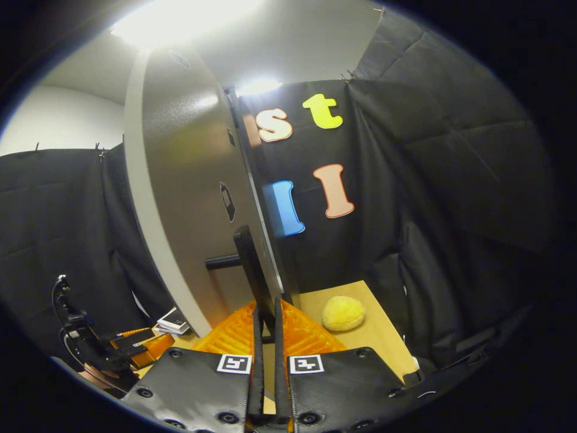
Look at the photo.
distance from camera to pixel column 326, row 163 (centimeters): 94
the yellow plush ball at column 343, row 313 depth (from camera) (centimeters): 58
pixel column 309, row 239 distance from viewpoint (centimeters): 97
depth to pixel column 320, row 174 (centimeters): 94
distance camera to pixel column 294, row 186 (centimeters): 94
Euclidean distance the yellow plush ball at column 343, row 313 to pixel column 309, row 239 (centimeters): 47
pixel column 362, row 94 camera range (centimeters): 79
range to pixel column 285, row 80 (centimeters): 90
